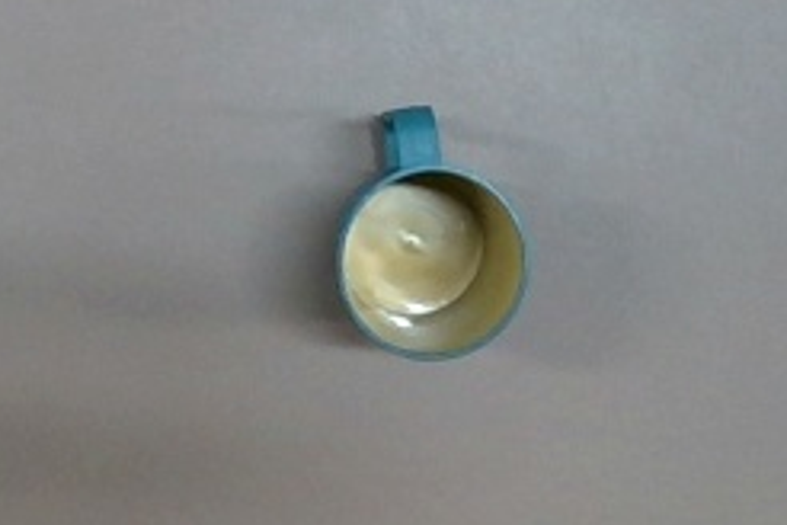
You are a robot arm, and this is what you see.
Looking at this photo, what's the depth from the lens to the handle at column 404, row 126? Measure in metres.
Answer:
0.580 metres
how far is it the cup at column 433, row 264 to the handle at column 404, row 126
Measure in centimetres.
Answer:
7.3 centimetres
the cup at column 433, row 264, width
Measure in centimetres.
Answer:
8.9 centimetres
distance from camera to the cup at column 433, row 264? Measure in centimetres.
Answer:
61.1 centimetres
